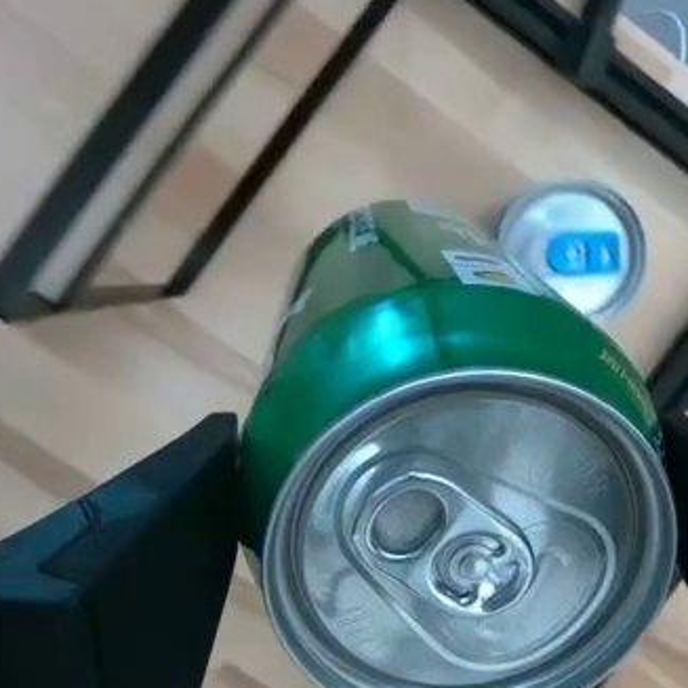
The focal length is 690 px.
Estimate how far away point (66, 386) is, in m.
0.355
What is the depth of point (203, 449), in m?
0.090
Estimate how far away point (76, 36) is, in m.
0.202
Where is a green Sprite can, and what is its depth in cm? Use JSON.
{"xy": [463, 529], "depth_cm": 8.8}
